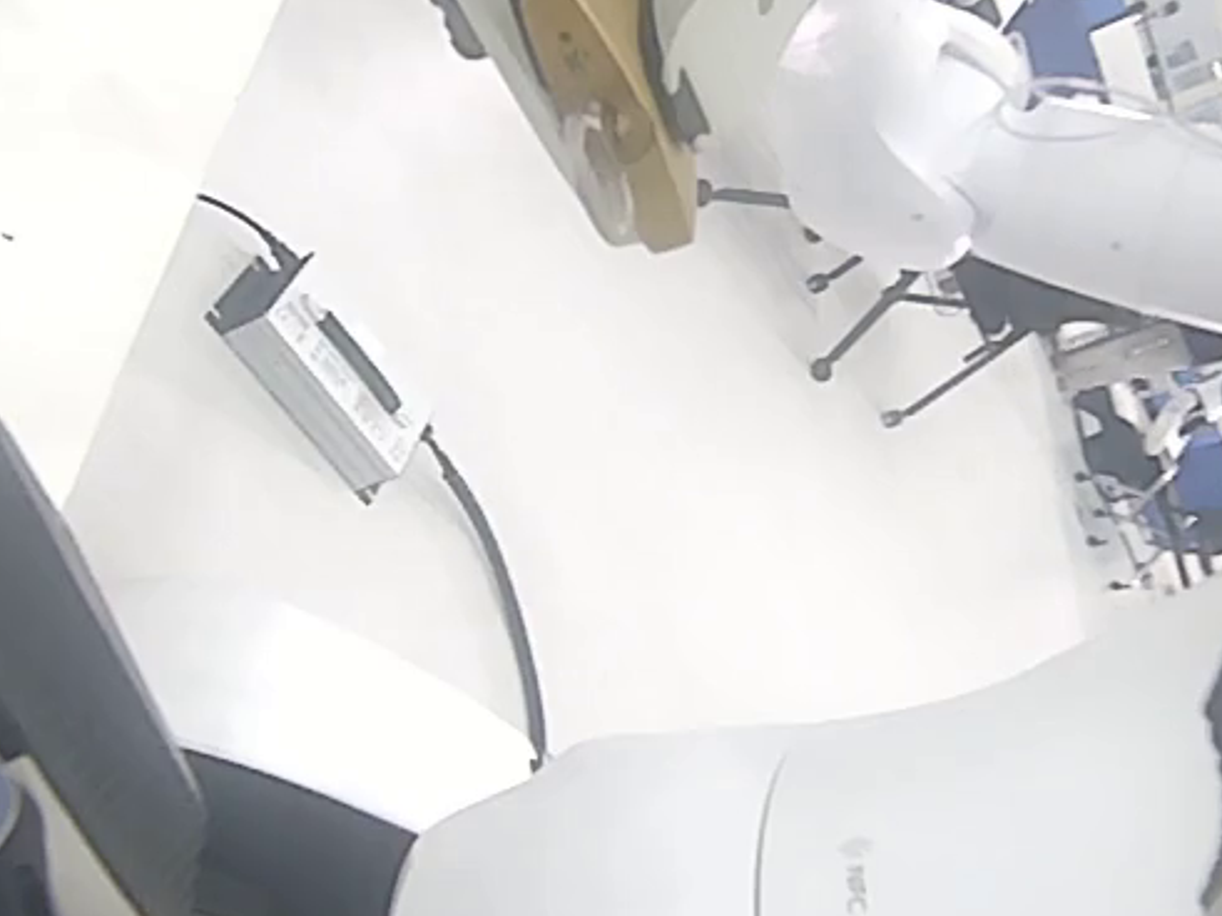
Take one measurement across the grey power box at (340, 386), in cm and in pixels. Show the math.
Real size ~ 27.6 cm
Edge pixels: (239, 273), (406, 461)
Size in pixels = sqrt((406 - 239)**2 + (461 - 273)**2) = 251 px
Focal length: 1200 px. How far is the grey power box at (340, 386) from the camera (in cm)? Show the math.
Depth = focal length * real size / size in pixels = 1200 * 27.6 / 251 = 132.0 cm
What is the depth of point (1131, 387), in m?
5.072
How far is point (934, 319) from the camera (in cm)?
401.3
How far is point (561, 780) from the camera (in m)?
0.533
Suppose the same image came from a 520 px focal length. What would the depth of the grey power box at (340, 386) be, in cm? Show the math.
Depth = focal length * real size / size in pixels = 520 * 27.6 / 251 = 57.2 cm
